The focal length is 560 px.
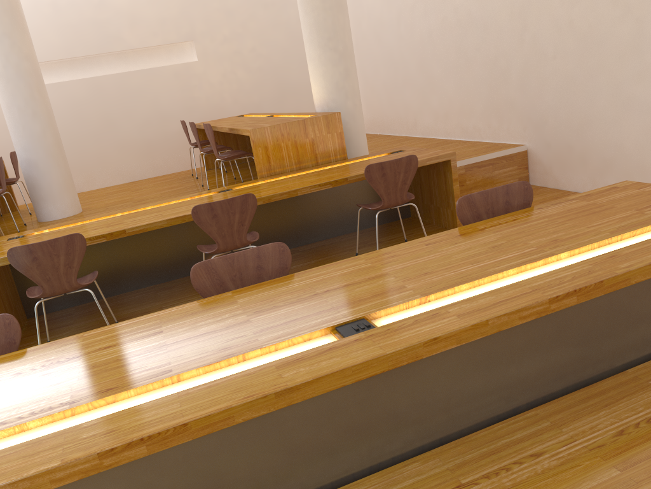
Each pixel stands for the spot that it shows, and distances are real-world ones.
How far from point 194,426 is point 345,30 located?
4.28 m

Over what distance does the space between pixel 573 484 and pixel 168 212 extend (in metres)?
2.95

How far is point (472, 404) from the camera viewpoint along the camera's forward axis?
4.99 ft

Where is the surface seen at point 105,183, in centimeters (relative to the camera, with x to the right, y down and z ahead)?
(-290, -80, 743)

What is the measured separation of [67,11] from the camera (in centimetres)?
687

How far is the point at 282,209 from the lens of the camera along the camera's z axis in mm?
4466

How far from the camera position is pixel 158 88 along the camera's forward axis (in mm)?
7414

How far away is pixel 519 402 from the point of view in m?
1.58

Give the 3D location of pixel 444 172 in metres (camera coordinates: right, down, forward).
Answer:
(0.88, -0.53, 4.20)

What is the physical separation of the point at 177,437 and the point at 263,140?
336 cm

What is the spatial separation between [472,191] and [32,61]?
4.27 meters

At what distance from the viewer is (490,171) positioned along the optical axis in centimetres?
512

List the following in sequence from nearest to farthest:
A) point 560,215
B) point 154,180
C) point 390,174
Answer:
point 560,215
point 390,174
point 154,180

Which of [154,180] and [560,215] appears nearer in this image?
[560,215]

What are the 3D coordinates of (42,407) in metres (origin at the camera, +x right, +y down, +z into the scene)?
(-0.70, 0.40, 1.40)

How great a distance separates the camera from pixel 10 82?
5.20 meters

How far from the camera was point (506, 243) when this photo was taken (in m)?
1.99

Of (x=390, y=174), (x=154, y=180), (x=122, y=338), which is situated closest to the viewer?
(x=122, y=338)

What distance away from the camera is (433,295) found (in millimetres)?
1675

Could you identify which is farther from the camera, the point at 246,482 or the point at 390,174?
the point at 390,174

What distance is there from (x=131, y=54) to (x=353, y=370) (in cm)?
717

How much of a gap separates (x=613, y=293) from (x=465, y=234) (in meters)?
0.65

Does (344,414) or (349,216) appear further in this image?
(349,216)
